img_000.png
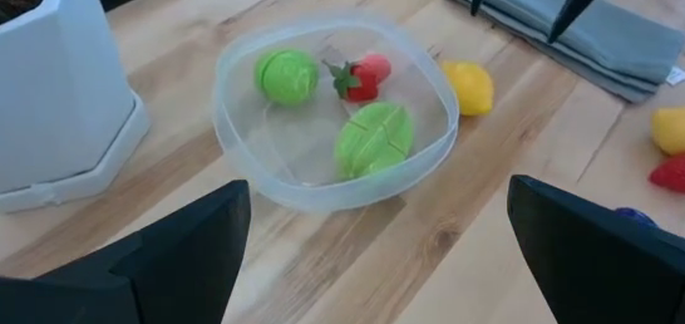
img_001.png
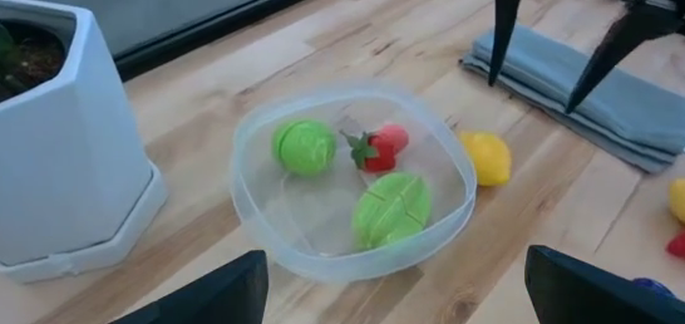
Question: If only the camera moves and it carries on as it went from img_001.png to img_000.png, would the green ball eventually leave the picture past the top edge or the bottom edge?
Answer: the top edge

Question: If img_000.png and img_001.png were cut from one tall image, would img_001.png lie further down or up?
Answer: up

